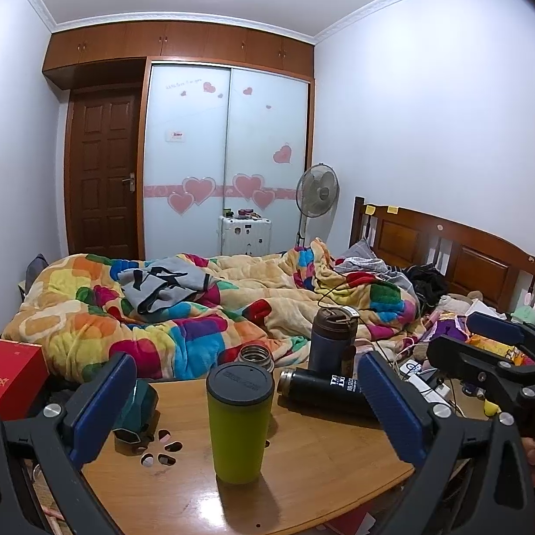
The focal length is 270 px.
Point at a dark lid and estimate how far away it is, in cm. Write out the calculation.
Location: (240, 384)
Edges: (206, 384), (274, 384)
Size in the image = 274 - 206 = 68 px
Physical size ≈ 6.5 cm
Depth = focal length × physical size / size in the image = 270 × 6.5 / 68 = 25.8 cm
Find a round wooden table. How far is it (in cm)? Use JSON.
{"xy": [291, 489], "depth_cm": 27.6}
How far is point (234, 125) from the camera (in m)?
2.098
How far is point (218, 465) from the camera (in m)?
0.270
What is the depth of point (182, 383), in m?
0.487
